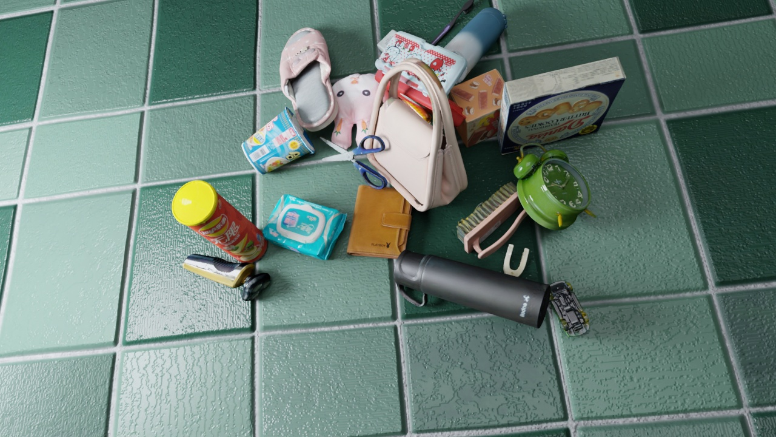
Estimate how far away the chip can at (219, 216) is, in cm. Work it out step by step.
Edges: (176, 191), (265, 251)
True span across the view ~ 17.8 cm
Span in pixels = sqrt((265 - 176)**2 + (251 - 191)**2) = 107 px
Focal length ~ 560 px
Distance = focal length * true span / span in pixels = 560 * 17.8 / 107 = 93.2 cm
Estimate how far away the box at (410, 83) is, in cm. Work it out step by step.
Edges: (375, 65), (465, 117)
True span across the view ~ 18.2 cm
Span in pixels = sqrt((465 - 375)**2 + (117 - 65)**2) = 104 px
Distance = focal length * true span / span in pixels = 560 * 18.2 / 104 = 98.0 cm
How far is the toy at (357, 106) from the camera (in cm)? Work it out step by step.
Edges: (350, 74), (348, 148)
True span across the view ~ 14.1 cm
Span in pixels = sqrt((350 - 348)**2 + (148 - 74)**2) = 74 px
Distance = focal length * true span / span in pixels = 560 * 14.1 / 74 = 106.7 cm
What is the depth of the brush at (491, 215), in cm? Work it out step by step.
Edges: (464, 248), (519, 200)
True span across the view ~ 12.4 cm
Span in pixels = sqrt((519 - 464)**2 + (248 - 200)**2) = 73 px
Distance = focal length * true span / span in pixels = 560 * 12.4 / 73 = 95.1 cm
